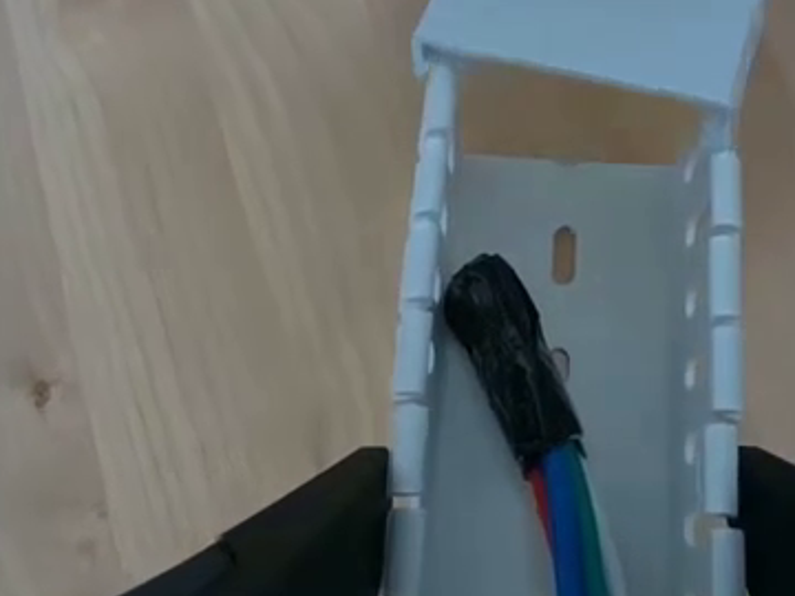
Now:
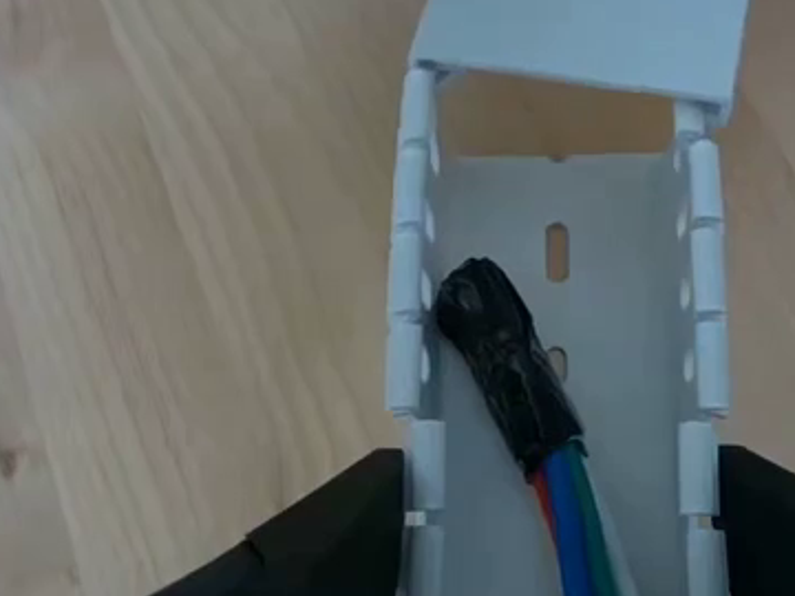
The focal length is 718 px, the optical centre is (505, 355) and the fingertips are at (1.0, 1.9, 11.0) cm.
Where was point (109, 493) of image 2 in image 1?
[144, 431]
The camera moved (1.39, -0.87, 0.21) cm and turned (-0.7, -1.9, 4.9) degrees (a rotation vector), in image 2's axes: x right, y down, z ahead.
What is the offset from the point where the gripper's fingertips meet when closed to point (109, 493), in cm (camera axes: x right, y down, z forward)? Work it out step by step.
Same point in image 1: (144, 431)
Lens distortion: small
Without the rotation = (144, 431) rotated by (0.7, 1.9, -4.9) degrees = (181, 450)
Disparity in x = 181 − 109 = 72 px
Pixels from centre = 181 − 505 = -324 px
Depth = (focal length × move right − pixels from centre × move ahead) ÷ disparity = (718 × 1.39 − (-324) × 0.21) ÷ 72 = (998.02 − (-68.04)) ÷ 72 = 1066.06 ÷ 72 = 14.8 cm
Right of the camera = (x − centre x) × depth ÷ focal length = (109 − 505) × 14.8 ÷ 718 = -8.2 cm
Down from the camera = (y − centre y) × depth ÷ focal length = (493 − 355) × 14.8 ÷ 718 = 2.8 cm
From the fingertips = (right, down, depth) − fingertips = (-8.2, 2.8, 14.8) − (1.0, 1.9, 11.0) = (-9.2, 0.9, 3.8) cm
Between the fingers? no
